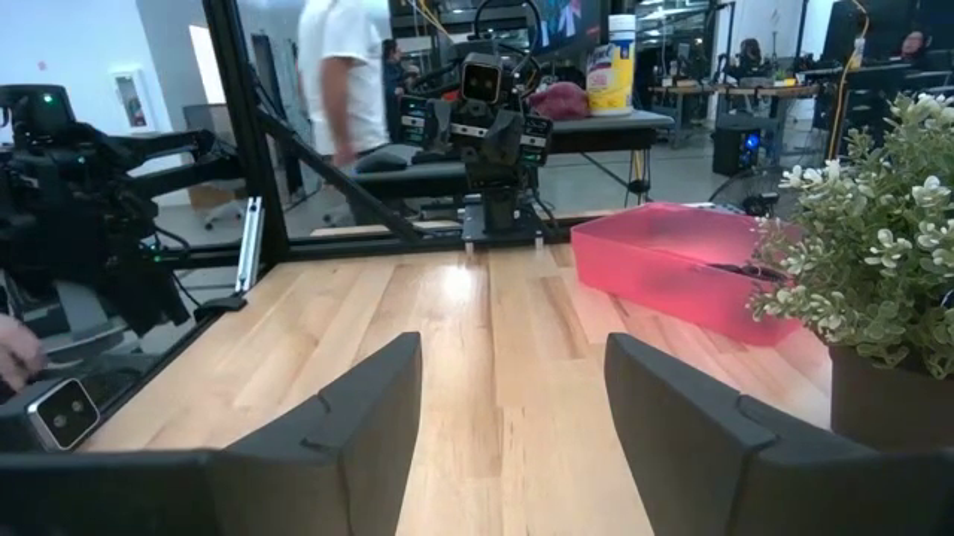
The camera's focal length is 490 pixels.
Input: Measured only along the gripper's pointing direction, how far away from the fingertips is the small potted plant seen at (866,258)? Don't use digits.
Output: Twelve centimetres.
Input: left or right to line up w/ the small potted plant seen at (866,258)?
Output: Right.
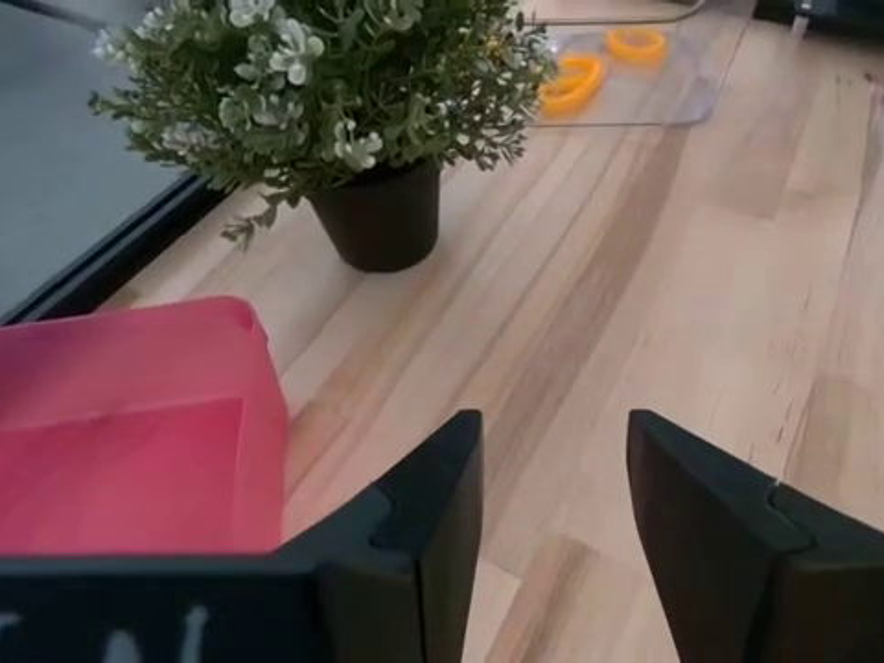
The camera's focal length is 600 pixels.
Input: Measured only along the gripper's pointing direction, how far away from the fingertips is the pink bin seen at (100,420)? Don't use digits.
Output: Eighteen centimetres.
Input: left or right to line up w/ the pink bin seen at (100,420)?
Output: Left.
